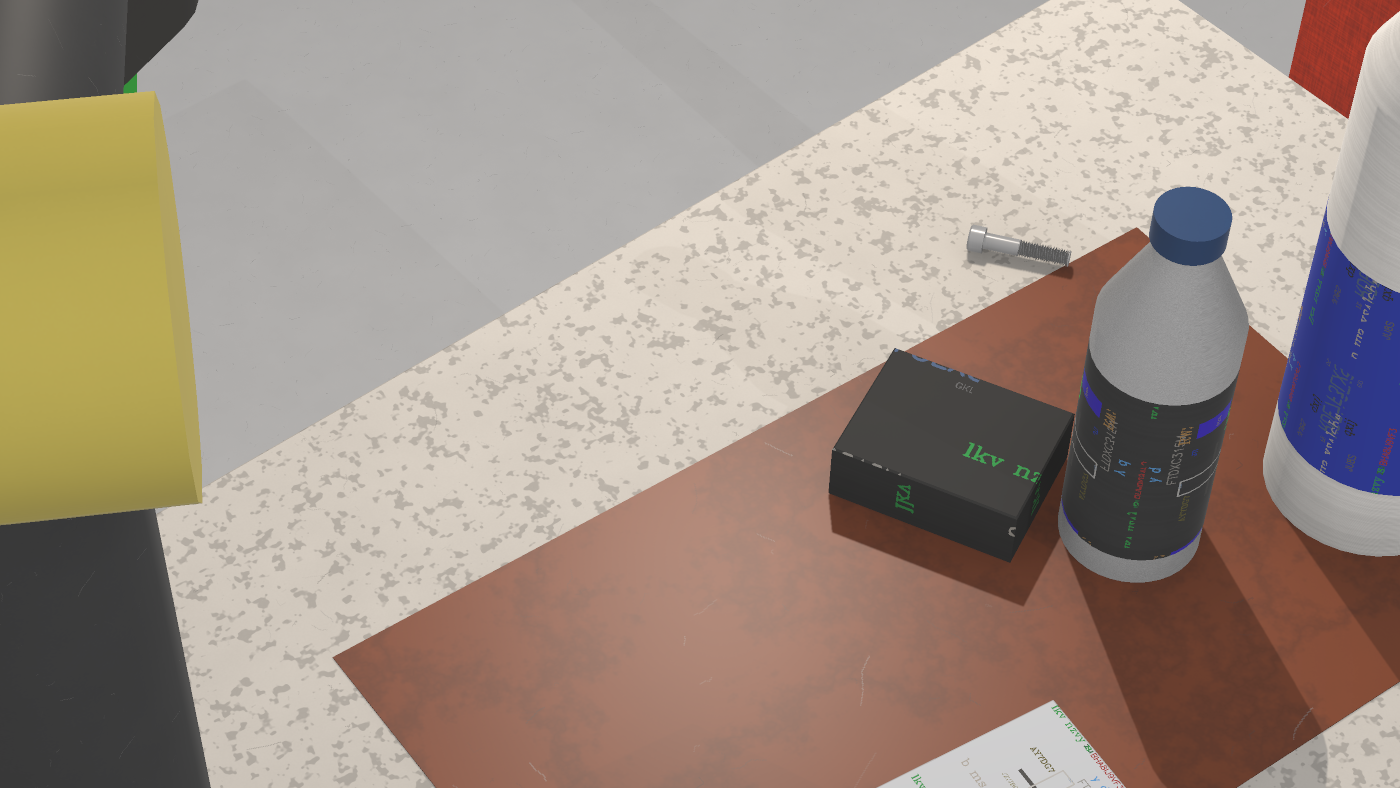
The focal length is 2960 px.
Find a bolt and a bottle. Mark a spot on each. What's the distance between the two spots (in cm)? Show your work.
Bolt: pixel (1013, 246), depth: about 136.8 cm
Bottle: pixel (1155, 396), depth: about 116.3 cm
Difference in the image plane: about 7.7 cm
Depth difference = 136.8 - 116.3 = 20.5 cm
Total distance = sqrt(difference in the image plane^2 + depth difference^2) = sqrt(7.7^2 + 20.5^2) = 21.9 cm
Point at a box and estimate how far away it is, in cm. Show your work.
Position in the image: (951, 454)
Edges: (853, 416), (1048, 490)
Apparent size = sqrt((1048 - 853)^2 + (490 - 416)^2) = 209 px
True size: about 8.8 cm
Distance from the camera = focal length * true size / apparent size = 2960 * 8.8 / 209 = 124.6 cm
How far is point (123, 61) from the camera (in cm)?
69.7
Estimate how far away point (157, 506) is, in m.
0.621
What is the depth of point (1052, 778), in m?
1.034
